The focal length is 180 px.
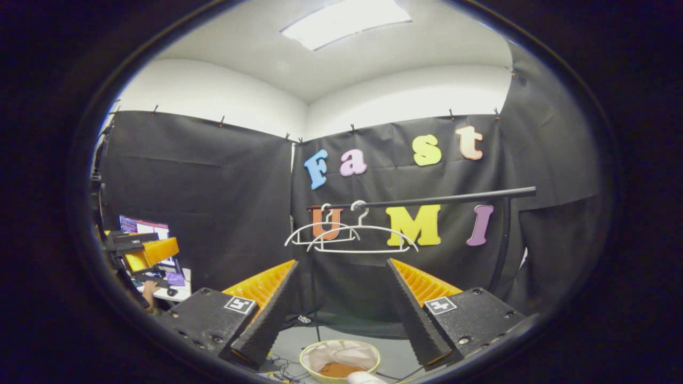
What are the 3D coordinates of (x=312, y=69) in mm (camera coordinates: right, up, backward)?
(-357, 1716, -1480)

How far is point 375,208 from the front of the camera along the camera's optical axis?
1052 mm

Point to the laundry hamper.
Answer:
(341, 358)

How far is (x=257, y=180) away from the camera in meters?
1.24

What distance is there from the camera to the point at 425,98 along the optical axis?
123.5 centimetres

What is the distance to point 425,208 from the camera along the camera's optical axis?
89.8 cm

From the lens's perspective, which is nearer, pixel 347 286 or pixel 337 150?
pixel 347 286

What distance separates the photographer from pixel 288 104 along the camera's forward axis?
76.86 inches

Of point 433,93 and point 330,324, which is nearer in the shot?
point 330,324

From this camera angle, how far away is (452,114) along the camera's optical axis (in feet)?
2.91

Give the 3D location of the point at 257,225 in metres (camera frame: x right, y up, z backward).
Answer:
(-0.660, -0.259, -1.198)

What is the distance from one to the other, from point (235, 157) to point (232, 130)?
27.1 centimetres

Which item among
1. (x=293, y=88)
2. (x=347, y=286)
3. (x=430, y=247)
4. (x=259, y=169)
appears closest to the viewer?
(x=430, y=247)

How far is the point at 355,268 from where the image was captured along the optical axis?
3.372 feet

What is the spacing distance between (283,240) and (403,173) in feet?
3.52

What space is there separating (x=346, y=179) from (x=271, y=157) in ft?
2.27

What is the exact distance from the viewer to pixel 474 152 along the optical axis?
0.80 m

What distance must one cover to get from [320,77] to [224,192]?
186.0 centimetres

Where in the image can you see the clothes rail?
(427,200)
